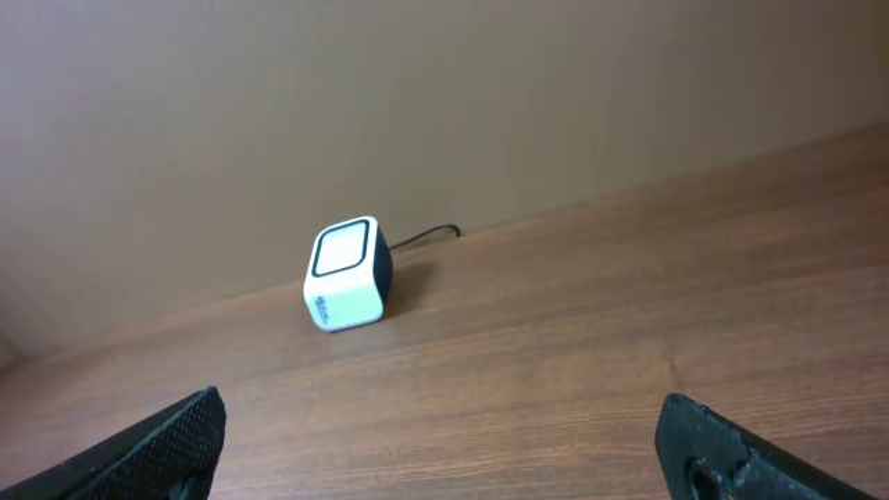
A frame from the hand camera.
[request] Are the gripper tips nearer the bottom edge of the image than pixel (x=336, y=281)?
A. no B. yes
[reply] B
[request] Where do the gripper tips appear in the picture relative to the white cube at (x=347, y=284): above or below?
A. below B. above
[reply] A
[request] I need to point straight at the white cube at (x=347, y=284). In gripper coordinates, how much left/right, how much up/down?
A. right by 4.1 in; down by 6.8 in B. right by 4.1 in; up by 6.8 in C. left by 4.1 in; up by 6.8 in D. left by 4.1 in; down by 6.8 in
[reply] D
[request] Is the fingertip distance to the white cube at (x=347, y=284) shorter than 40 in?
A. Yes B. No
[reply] A
